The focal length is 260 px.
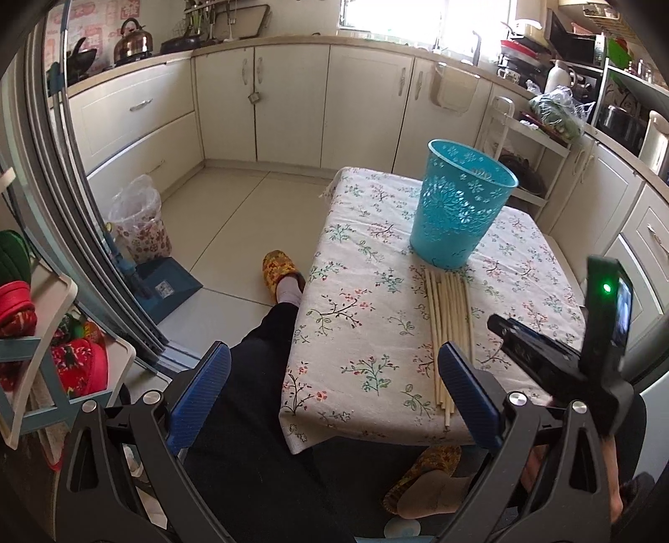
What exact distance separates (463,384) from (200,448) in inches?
9.97

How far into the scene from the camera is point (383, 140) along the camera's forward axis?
1.105 meters

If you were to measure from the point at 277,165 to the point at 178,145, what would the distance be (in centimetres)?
57.5

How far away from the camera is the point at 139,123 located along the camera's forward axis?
2.459 feet

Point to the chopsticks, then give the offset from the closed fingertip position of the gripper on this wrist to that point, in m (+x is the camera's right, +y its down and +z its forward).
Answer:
[450, 321], offset (0.146, 0.027, 0.161)

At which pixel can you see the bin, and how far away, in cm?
(460, 204), 27.5 cm

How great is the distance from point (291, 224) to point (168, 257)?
0.537 meters

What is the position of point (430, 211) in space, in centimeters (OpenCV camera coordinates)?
(13.0, -8.0, 31.7)

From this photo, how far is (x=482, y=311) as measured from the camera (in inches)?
12.24

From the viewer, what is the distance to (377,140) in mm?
1109

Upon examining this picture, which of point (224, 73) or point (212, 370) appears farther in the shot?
point (224, 73)

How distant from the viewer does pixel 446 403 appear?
0.220 meters

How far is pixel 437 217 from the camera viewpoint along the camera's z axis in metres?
0.311

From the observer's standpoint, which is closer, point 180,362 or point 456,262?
point 456,262

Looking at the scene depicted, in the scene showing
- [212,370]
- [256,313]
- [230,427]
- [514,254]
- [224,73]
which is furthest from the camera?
[224,73]

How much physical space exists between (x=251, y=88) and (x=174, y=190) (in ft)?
2.241

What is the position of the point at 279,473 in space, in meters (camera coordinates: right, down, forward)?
(-0.050, 0.194, 0.188)

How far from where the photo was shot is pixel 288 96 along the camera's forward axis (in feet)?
3.313

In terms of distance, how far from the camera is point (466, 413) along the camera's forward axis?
0.252ft

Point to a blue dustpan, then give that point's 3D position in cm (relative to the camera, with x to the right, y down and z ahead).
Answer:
[167, 287], at (-58.7, 5.7, 77.8)
